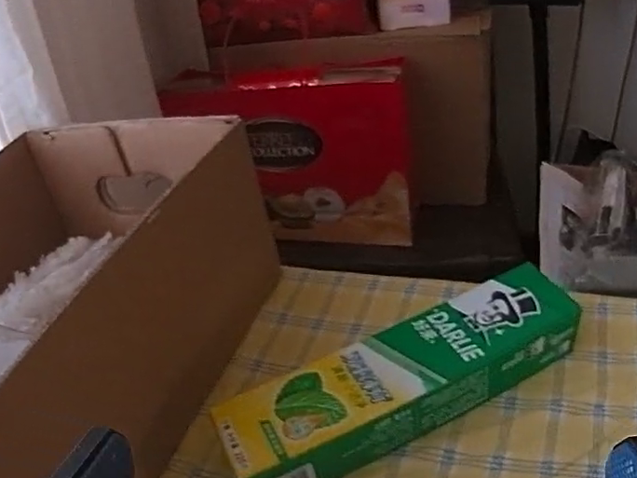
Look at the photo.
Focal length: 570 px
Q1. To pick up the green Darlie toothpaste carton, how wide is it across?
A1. The span of the green Darlie toothpaste carton from edge to edge is 66 mm.

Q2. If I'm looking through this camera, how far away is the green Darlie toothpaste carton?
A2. Seen from the camera, the green Darlie toothpaste carton lies at a depth of 308 mm.

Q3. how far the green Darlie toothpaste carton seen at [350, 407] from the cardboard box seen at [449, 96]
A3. The green Darlie toothpaste carton seen at [350, 407] and the cardboard box seen at [449, 96] are 522 mm apart.

